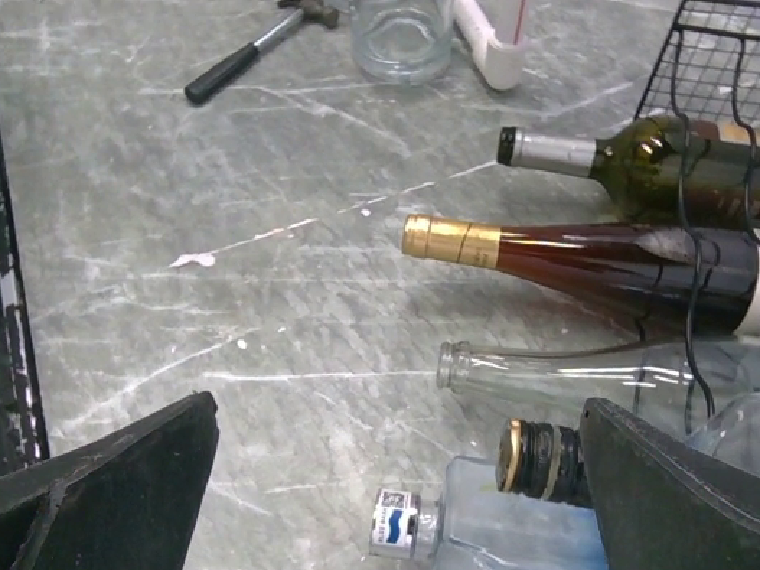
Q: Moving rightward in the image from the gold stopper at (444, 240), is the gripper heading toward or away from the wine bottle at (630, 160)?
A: toward
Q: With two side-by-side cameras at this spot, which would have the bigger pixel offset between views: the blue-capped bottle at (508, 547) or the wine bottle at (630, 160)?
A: the blue-capped bottle
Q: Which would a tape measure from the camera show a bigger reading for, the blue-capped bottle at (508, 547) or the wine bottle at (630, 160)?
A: the wine bottle
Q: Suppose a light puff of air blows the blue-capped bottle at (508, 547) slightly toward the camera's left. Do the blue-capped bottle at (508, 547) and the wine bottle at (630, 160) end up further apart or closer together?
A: further apart
